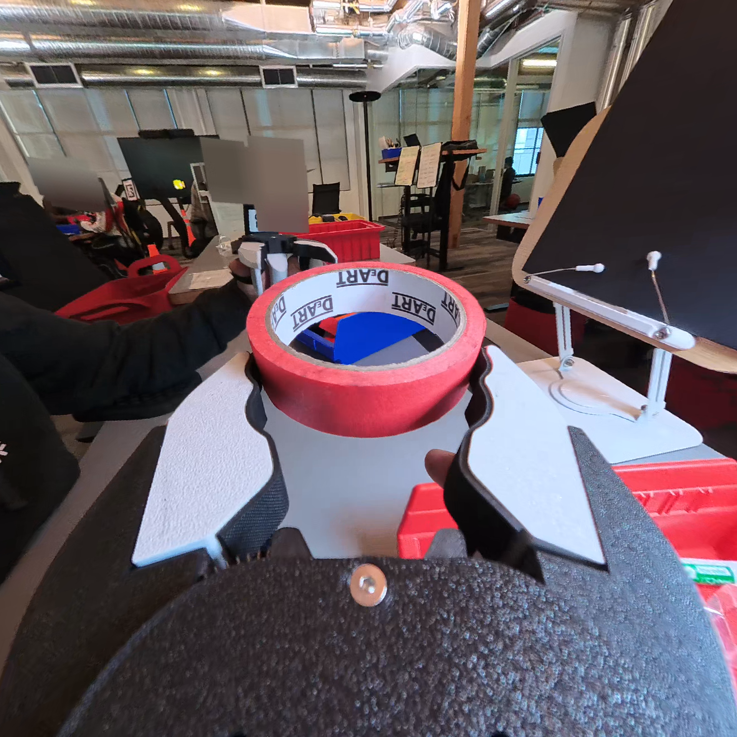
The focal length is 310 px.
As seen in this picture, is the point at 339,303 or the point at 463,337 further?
the point at 339,303

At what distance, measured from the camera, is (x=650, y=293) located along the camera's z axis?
31.3 cm

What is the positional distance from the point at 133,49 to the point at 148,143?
1052 mm

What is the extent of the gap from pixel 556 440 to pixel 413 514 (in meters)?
0.18

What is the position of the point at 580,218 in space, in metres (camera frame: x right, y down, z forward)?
(0.275, -0.193, 0.400)

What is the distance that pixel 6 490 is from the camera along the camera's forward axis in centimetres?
31.9

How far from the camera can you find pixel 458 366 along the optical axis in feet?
0.34

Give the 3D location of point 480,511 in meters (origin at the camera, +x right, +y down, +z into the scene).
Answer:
(0.024, 0.031, 0.067)

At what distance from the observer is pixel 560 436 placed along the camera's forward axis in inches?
3.21

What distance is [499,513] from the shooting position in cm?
6.4

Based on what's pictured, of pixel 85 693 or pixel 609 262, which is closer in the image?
pixel 85 693

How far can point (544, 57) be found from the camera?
172.07 inches

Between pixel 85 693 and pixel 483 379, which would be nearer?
pixel 85 693

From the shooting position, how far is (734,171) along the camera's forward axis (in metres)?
0.27

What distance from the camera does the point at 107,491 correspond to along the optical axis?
0.224ft

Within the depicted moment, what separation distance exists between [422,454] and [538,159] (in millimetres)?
5685

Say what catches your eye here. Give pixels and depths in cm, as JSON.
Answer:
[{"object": "grey table", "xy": [339, 498], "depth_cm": 34.0}, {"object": "red tape roll", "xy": [365, 372], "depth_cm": 9.6}]

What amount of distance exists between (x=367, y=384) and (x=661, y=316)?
1.163ft
